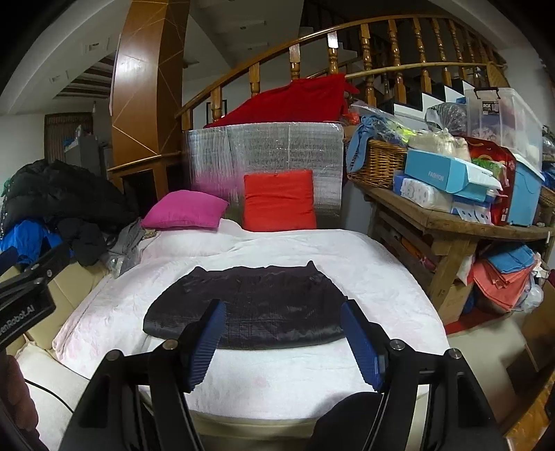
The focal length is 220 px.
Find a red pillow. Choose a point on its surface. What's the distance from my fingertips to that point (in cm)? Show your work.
Where the fingertips would meet: at (280, 302), depth ≈ 12.9 cm
Red pillow: at (278, 201), depth ≈ 118.4 cm
Forward = object depth - fingertip depth = 118.4 - 12.9 = 105.5 cm
Right of the fingertips ≈ -0.6 cm
Down from the fingertips ≈ -27.3 cm
Total distance = √(forward² + right² + down²) = √(105.5² + (-0.6)² + (-27.3)²) = 109.0 cm
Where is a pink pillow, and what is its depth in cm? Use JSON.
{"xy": [180, 209], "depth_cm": 92.4}
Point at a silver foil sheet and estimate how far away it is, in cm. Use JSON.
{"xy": [220, 154], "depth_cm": 122.5}
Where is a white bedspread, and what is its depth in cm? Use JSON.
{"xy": [297, 382], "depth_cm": 37.7}
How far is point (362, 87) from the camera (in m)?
1.108
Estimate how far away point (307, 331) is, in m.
0.468
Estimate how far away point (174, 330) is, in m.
0.454
